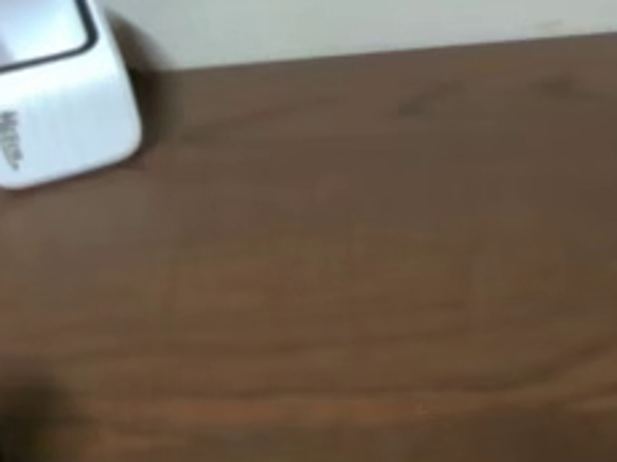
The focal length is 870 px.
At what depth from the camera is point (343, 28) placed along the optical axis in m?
0.598

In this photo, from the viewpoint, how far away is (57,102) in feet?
1.591

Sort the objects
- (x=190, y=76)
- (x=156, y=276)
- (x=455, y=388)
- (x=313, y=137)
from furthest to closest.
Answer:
(x=190, y=76) → (x=313, y=137) → (x=156, y=276) → (x=455, y=388)

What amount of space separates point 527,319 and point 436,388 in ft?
0.171

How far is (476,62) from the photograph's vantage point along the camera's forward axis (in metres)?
0.565

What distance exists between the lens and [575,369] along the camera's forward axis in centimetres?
32.4

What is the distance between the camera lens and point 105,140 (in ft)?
1.652

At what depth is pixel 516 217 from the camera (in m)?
0.412

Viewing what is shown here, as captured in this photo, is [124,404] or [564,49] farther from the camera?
[564,49]

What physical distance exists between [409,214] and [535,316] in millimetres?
98

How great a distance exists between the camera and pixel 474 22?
23.07 inches

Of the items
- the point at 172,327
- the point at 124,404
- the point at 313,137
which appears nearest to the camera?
the point at 124,404

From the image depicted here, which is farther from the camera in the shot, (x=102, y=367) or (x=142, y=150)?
(x=142, y=150)

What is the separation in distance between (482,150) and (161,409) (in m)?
0.223

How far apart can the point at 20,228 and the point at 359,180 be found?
17.7 centimetres

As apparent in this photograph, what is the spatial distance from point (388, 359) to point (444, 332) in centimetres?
2.7

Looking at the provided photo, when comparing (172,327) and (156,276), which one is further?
(156,276)

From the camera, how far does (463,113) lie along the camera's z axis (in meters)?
0.506

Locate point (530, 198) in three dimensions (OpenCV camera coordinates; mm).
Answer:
(111, -16, 423)

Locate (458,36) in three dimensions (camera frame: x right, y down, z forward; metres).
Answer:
(0.106, -0.137, 0.593)

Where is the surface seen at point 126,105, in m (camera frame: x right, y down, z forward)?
(-0.099, -0.071, 0.498)

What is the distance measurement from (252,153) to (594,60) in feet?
0.757

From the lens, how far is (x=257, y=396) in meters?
0.343
